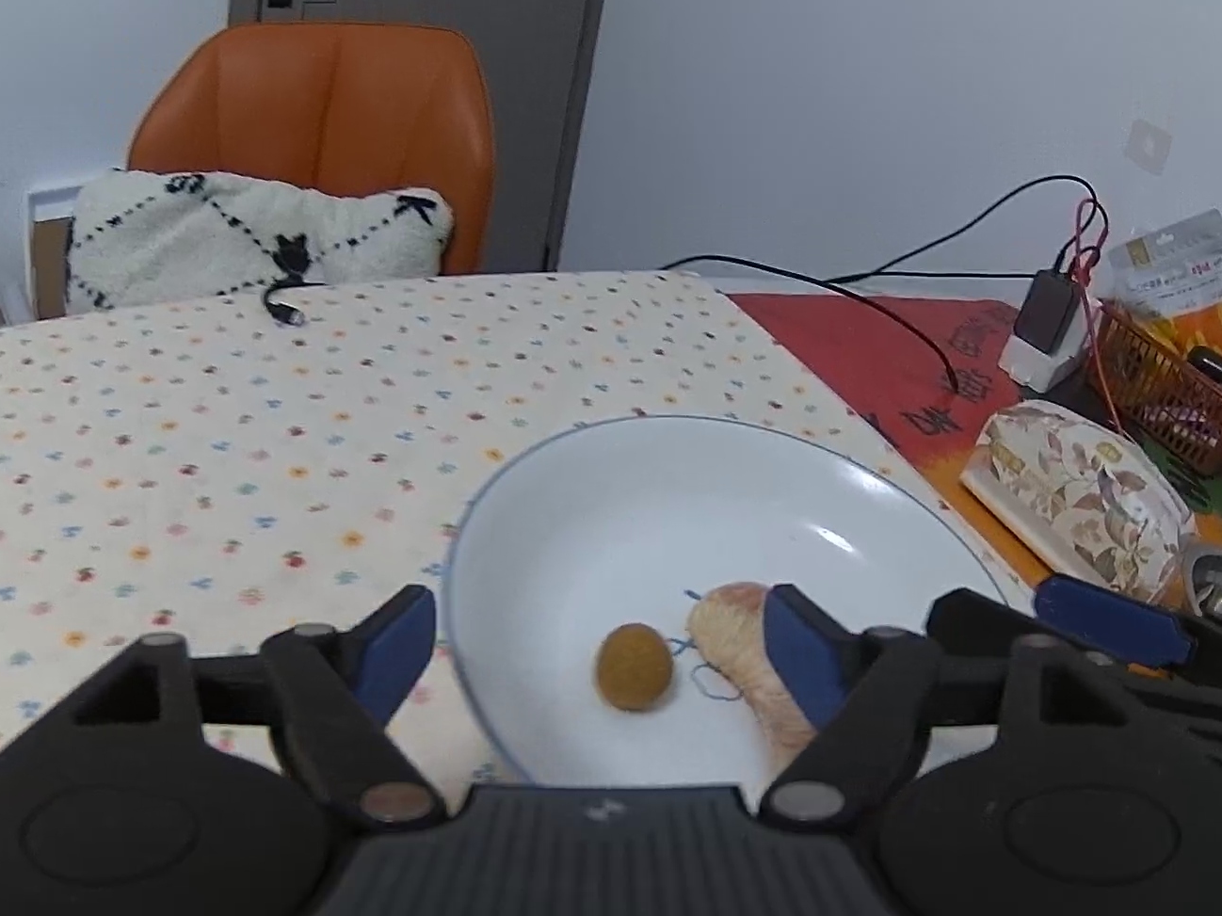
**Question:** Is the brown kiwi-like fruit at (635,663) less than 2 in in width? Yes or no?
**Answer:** Yes.

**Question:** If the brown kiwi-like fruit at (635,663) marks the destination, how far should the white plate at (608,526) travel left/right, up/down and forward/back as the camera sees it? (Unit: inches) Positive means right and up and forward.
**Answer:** (0.3, -1.3, -2.4)

